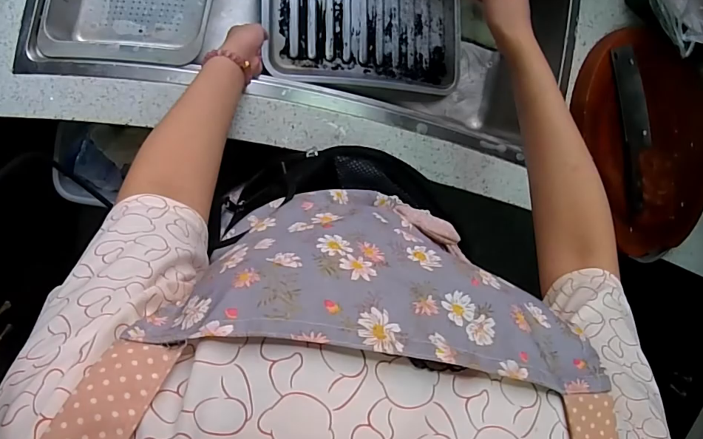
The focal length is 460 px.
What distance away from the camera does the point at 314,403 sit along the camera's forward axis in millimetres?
173

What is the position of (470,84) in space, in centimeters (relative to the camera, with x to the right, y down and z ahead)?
(22.6, -25.8, 81.4)

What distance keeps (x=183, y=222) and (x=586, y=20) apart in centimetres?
68.4

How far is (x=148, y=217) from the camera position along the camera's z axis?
0.294m

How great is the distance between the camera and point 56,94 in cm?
47.8

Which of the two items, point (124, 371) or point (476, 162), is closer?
point (124, 371)

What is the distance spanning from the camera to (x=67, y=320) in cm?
19.3

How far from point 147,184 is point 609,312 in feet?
1.227

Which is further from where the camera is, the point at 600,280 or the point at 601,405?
the point at 600,280

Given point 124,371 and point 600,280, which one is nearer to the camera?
point 124,371

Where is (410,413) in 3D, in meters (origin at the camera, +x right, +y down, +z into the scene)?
(0.027, 0.083, 0.185)

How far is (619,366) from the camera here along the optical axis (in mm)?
270

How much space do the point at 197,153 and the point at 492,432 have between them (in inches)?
12.37

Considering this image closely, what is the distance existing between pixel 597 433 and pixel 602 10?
0.701 m

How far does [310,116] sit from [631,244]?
0.576 meters

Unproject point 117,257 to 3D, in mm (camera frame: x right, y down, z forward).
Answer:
(-143, 20, 252)

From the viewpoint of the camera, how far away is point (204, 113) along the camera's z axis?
40.2cm

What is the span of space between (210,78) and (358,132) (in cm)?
21.4

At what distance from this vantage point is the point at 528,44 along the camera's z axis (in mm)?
432

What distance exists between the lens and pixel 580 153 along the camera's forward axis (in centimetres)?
39.0

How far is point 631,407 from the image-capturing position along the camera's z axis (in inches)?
9.42

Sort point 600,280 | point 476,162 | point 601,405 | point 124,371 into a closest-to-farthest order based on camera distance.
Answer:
point 124,371, point 601,405, point 600,280, point 476,162

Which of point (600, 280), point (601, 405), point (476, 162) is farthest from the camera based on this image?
point (476, 162)
